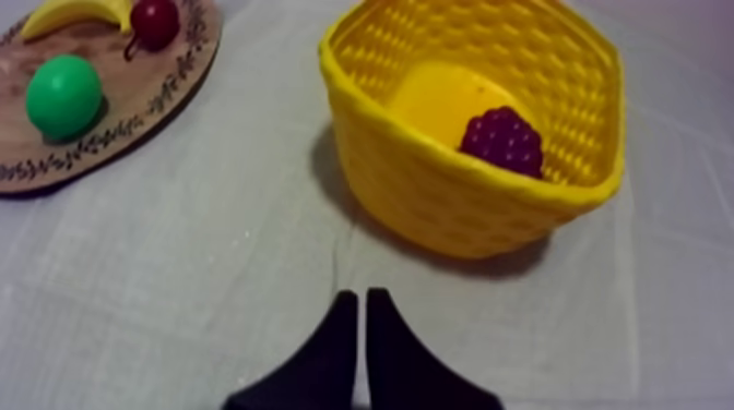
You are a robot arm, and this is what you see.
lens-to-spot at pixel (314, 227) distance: 27 cm
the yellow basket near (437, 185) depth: 20 cm
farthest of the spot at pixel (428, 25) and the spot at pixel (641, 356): the spot at pixel (428, 25)
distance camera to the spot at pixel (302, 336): 23 cm
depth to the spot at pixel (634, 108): 41 cm
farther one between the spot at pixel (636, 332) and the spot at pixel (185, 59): the spot at pixel (185, 59)
